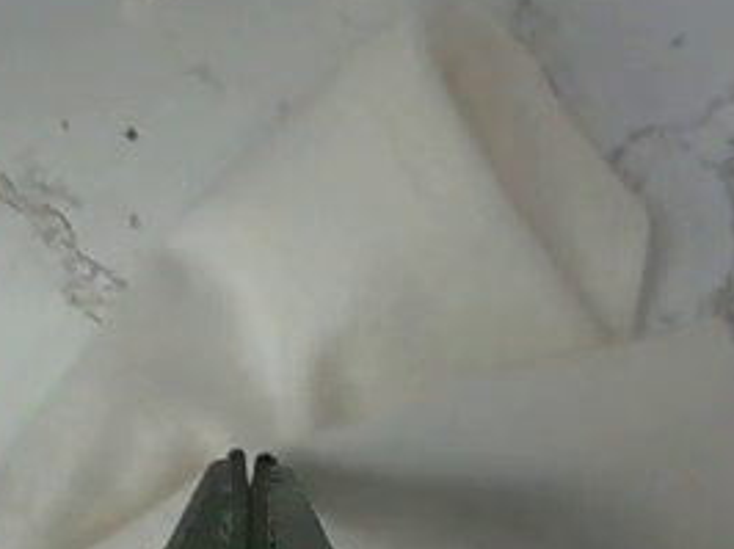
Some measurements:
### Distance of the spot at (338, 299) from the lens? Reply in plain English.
The spot at (338, 299) sits 170 mm from the camera.

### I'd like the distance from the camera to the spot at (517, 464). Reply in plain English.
The spot at (517, 464) sits 160 mm from the camera.

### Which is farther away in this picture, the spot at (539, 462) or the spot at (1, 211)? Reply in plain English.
Of the spot at (539, 462) and the spot at (1, 211), the camera is farther from the spot at (1, 211).

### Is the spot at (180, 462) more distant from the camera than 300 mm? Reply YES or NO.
NO.

